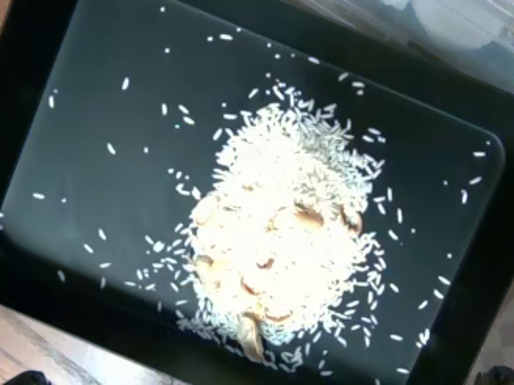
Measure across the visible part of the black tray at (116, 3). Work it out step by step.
Physical size: about 19.2 cm
Edges: (168, 372), (313, 16)
Apparent size = sqrt((313 - 168)^2 + (372 - 16)^2) = 384 px
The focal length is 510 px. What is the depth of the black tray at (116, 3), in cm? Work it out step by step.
Distance = focal length * physical size / apparent size = 510 * 19.2 / 384 = 25.5 cm
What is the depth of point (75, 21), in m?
0.276
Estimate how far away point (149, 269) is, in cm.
28.4
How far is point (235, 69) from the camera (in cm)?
27.5
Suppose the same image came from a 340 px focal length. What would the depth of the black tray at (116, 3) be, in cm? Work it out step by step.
Distance = focal length * physical size / apparent size = 340 * 19.2 / 384 = 17.0 cm
